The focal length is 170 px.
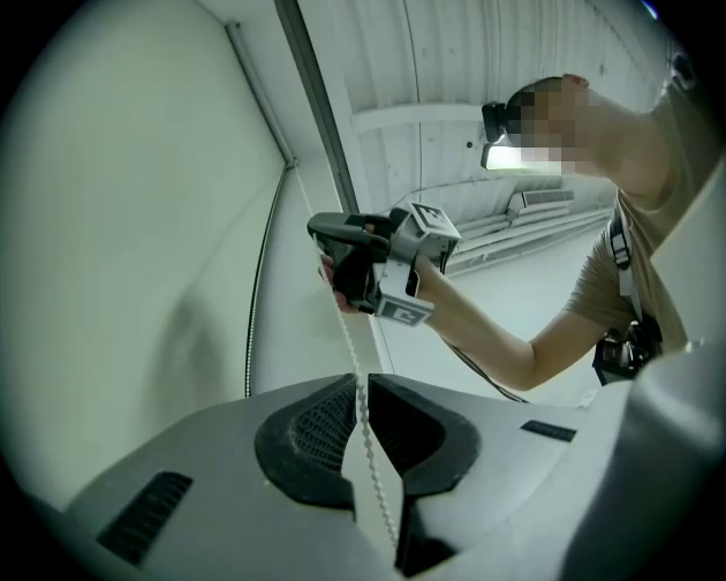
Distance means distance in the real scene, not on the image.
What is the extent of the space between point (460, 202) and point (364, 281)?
1905mm

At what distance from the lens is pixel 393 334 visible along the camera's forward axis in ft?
5.60

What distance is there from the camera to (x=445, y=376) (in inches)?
57.75

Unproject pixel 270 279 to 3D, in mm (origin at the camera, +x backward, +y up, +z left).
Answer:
(-387, 26, 221)

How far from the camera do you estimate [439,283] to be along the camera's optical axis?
0.633 feet

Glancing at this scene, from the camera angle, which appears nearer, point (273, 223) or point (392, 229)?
point (392, 229)

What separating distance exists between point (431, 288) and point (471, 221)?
83.33 inches

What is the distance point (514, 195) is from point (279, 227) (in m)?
2.47

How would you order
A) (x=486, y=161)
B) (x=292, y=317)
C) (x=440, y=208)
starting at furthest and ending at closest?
(x=440, y=208) > (x=486, y=161) > (x=292, y=317)

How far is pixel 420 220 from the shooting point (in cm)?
19.9

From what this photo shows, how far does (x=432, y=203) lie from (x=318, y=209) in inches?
56.88

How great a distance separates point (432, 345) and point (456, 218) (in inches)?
55.64

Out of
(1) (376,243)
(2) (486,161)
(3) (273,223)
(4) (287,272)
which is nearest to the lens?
(1) (376,243)

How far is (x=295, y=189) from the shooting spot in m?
0.59

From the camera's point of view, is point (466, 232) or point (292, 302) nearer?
point (292, 302)

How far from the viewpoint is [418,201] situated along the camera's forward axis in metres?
1.48

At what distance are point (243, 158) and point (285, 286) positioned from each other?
369 millimetres

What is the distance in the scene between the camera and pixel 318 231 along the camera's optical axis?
0.20m

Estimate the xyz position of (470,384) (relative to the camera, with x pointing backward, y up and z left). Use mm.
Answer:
(-1397, -909, -1036)

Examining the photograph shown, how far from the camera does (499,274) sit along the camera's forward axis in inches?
73.94

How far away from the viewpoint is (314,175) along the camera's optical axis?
636 millimetres

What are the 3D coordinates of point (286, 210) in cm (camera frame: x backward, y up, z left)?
(-53.5, 27.2, 26.1)

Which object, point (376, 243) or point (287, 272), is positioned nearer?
point (376, 243)
